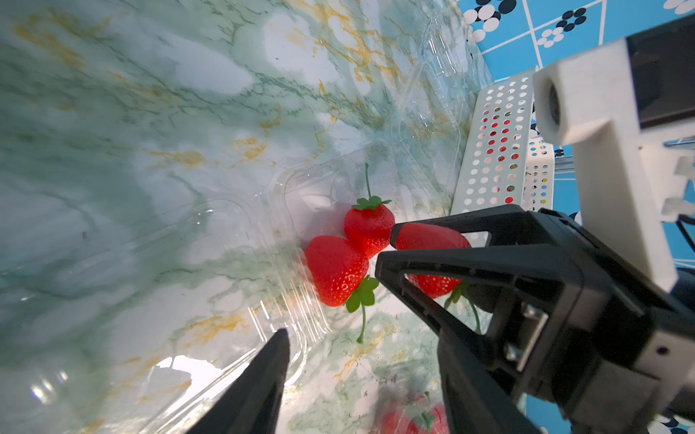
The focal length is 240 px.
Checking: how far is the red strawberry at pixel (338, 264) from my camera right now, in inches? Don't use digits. Six inches.
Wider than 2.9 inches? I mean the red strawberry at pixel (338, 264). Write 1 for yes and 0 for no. 0
